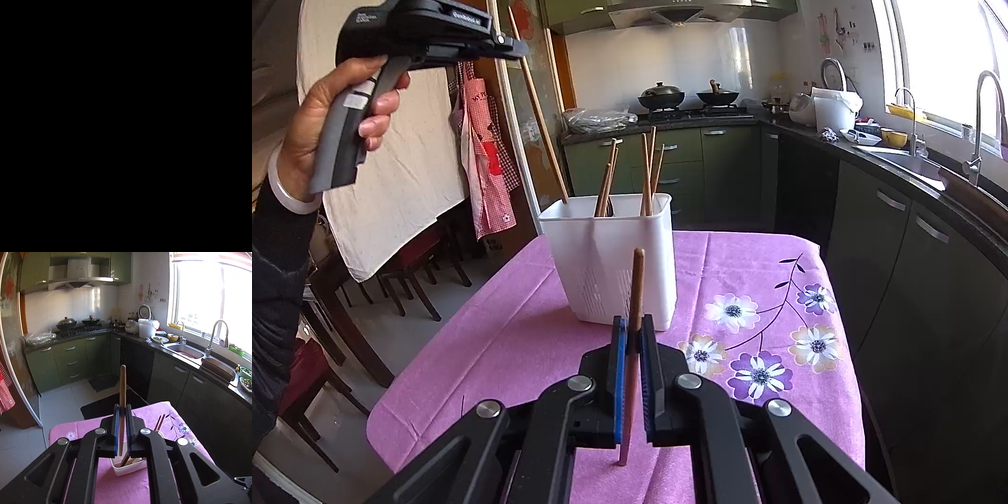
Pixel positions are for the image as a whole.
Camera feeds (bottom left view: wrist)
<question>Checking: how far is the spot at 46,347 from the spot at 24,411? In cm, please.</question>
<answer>My estimate is 84 centimeters.</answer>
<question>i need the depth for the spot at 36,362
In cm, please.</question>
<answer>Depth: 124 centimeters.</answer>
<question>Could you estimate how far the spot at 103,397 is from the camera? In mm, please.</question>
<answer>I'd estimate 1634 millimeters.</answer>
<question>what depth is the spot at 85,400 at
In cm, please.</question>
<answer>That's 156 centimeters.</answer>
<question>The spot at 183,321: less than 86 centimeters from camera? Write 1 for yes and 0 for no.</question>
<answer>0</answer>
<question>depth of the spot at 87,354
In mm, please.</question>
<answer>1664 millimeters.</answer>
